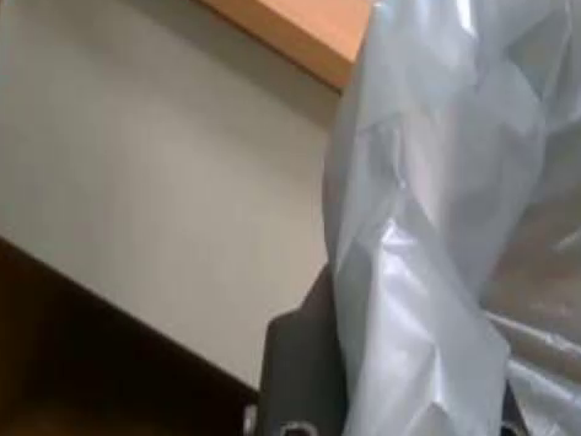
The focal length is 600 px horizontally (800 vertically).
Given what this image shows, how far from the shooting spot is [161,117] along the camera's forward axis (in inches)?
12.68

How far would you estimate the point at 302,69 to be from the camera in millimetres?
299

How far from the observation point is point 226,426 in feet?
2.17

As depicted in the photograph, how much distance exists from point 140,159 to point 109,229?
38mm

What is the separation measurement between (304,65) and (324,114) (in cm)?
2.5

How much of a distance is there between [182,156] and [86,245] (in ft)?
0.24

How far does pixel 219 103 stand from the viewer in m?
0.32

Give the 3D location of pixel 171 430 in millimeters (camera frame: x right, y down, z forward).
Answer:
(-125, 169, 625)

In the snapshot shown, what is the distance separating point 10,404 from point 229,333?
30.3cm

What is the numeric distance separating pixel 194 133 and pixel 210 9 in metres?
0.05

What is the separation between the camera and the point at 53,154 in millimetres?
336

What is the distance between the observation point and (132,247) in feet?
1.13

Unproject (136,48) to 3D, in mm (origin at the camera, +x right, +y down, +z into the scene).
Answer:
(-78, -64, 314)

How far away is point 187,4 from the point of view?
0.30 m

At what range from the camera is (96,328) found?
2.257ft

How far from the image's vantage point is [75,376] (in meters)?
0.62

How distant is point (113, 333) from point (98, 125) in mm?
409

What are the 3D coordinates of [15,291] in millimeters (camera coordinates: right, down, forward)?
(-210, 43, 463)
